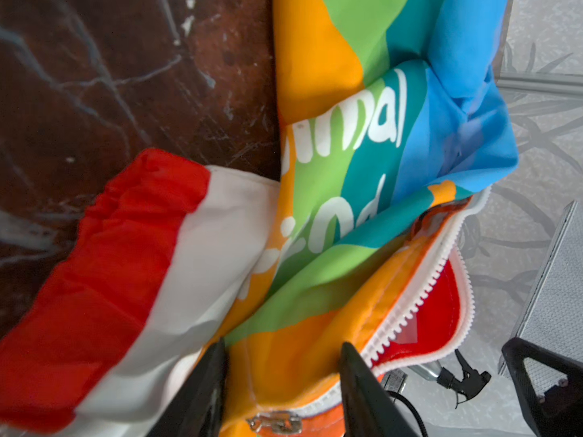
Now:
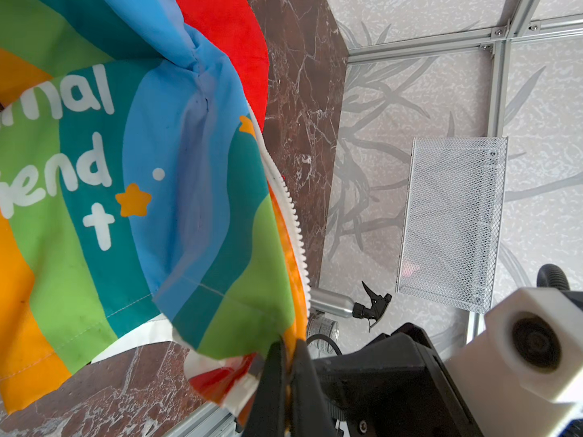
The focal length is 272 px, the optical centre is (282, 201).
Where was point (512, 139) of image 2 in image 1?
out of view
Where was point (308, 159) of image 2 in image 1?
hidden
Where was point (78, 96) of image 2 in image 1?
[382, 120]
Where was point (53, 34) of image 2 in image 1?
[392, 15]
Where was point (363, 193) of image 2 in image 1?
[470, 240]
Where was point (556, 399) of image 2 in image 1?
out of view
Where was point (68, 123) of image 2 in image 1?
[362, 157]
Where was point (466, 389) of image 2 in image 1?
out of view
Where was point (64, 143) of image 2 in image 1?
[349, 185]
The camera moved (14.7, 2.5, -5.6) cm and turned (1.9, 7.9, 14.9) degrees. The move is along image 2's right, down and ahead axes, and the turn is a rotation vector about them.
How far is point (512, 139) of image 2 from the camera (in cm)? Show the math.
In image 1: out of view, so can't triangulate
Estimated depth ≈ 64.7 cm
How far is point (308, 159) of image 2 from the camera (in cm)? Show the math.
In image 1: hidden, so can't triangulate
Estimated depth ≈ 60.2 cm
